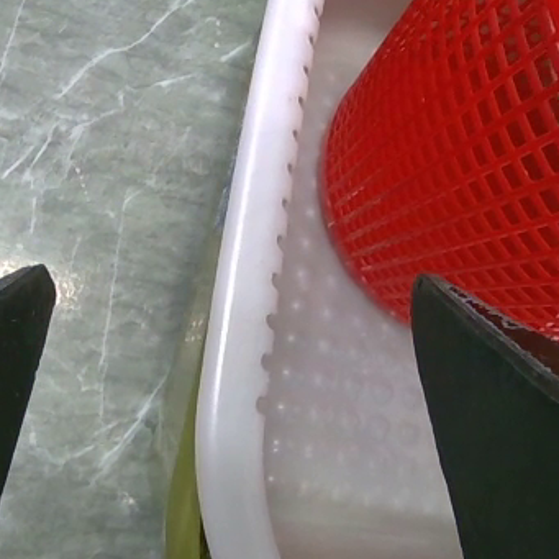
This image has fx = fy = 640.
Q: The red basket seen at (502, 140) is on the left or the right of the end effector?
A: Right.
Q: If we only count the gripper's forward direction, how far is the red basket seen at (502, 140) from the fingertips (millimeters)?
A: 60mm.
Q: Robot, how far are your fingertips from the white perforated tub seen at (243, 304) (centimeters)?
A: 3.5cm.
